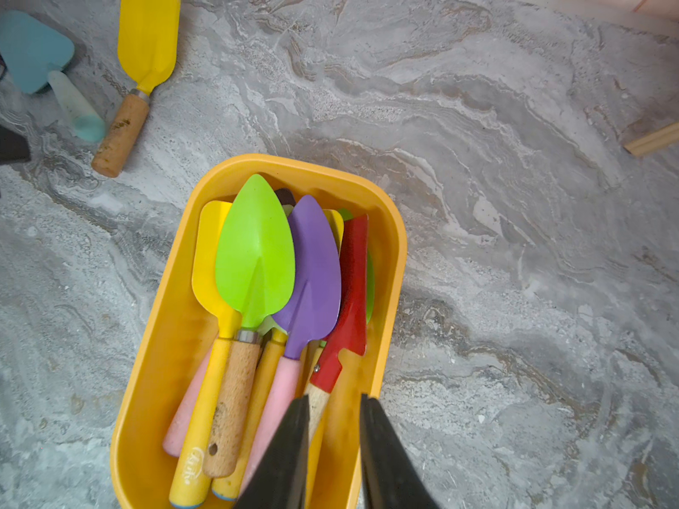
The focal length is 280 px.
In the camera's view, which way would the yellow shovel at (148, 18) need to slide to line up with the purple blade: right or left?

right

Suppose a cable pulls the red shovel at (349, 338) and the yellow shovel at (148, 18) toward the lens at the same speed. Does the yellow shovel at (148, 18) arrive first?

no

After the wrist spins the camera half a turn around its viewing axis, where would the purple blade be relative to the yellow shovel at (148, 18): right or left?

left

